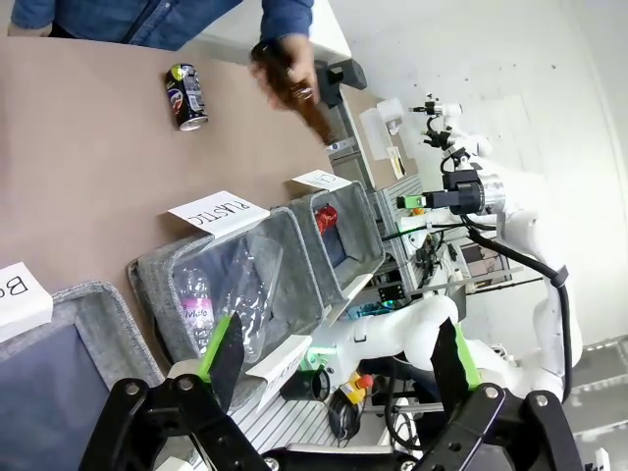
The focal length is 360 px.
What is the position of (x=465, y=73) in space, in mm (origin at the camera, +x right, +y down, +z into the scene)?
(1364, -1509, 2762)

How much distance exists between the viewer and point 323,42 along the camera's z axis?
48.56 inches

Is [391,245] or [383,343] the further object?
[391,245]

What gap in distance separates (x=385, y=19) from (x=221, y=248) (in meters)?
3.28

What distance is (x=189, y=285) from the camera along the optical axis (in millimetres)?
454

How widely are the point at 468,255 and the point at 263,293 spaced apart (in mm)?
2294

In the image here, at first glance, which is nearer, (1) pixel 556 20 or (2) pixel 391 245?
(2) pixel 391 245

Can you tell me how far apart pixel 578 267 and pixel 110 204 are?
3.62 m

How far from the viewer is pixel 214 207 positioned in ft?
1.70

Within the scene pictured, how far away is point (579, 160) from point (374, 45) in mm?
2200

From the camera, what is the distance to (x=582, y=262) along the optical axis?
268.9 cm

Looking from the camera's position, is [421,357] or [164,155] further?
[421,357]

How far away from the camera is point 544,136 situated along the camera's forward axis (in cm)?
258.7

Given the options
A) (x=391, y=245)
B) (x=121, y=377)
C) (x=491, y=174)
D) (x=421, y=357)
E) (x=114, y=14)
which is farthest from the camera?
(x=391, y=245)

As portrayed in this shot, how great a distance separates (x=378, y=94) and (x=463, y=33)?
1.04 m

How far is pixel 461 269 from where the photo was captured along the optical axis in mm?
2582

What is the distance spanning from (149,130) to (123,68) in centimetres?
12.0

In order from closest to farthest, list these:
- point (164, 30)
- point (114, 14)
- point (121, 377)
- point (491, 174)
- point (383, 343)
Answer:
point (121, 377) → point (114, 14) → point (164, 30) → point (491, 174) → point (383, 343)

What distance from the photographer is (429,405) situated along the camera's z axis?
1.02 metres

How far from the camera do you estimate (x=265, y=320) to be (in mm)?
623

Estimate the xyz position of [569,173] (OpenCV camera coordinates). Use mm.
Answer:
(2268, -599, 2549)

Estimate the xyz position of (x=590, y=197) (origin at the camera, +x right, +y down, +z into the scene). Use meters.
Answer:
(2.480, -0.386, 2.499)

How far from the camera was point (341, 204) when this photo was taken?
931 millimetres
